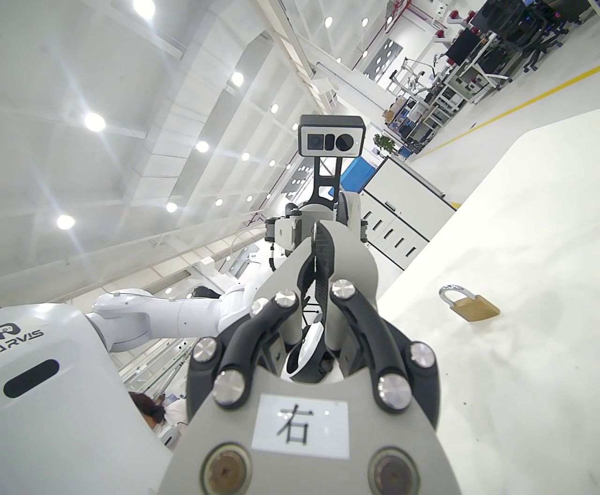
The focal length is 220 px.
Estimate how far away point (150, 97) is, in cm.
292.7
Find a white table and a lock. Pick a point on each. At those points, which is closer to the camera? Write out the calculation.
White table: pixel (524, 224), depth ~ 30.6 cm
Lock: pixel (470, 307), depth ~ 27.4 cm
Comparison: 27.4 < 30.6
Closer to the camera: lock
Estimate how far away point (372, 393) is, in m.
0.064
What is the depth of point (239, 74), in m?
3.798
